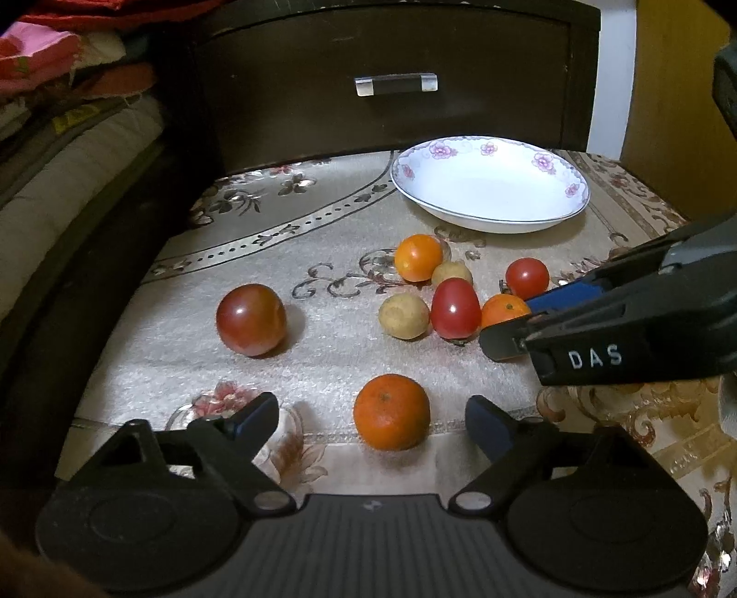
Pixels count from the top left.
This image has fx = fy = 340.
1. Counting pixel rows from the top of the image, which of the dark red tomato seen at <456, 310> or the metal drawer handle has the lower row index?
the metal drawer handle
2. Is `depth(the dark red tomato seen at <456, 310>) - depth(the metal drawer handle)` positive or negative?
negative
